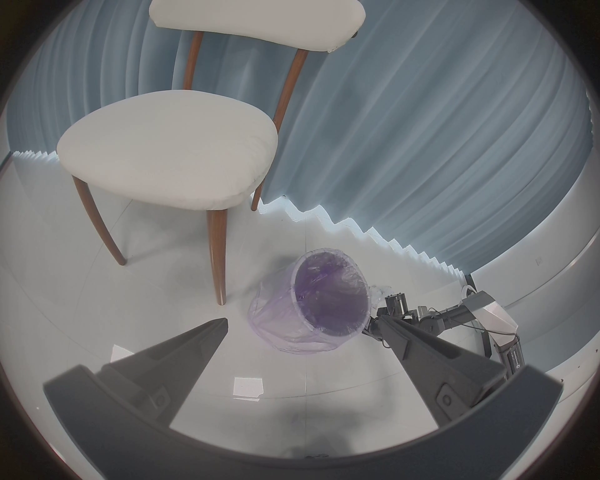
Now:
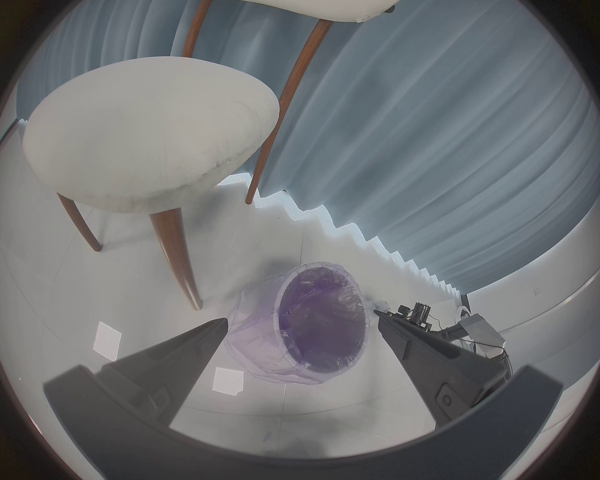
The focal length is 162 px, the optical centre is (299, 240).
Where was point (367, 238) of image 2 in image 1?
[363, 230]
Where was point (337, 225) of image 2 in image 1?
[334, 221]
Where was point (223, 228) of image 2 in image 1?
[235, 234]
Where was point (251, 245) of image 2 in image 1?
[261, 246]
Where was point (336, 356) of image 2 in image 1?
[346, 323]
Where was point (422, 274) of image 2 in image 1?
[422, 258]
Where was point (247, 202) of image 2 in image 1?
[253, 209]
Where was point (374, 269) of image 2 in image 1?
[374, 257]
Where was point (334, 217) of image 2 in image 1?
[331, 214]
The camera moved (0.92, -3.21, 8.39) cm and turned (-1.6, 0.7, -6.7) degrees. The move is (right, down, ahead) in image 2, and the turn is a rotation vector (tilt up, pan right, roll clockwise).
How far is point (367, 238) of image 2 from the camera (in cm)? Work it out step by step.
Match in image 1: (363, 230)
Lens distortion: small
Corrected for the turn = (363, 230) rotated by (1.6, -0.7, 6.7) degrees = (362, 233)
Disparity in x = 362 − 367 = -5 px, too small to triangulate
Depth by eye ≈ 86.9 cm
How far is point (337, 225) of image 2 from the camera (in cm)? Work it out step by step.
Match in image 1: (334, 221)
Lens distortion: small
Corrected for the turn = (334, 221) rotated by (1.6, -0.7, 6.7) degrees = (334, 221)
Disparity in y = 221 − 225 = -4 px, too small to triangulate
Depth by eye ≈ 79.2 cm
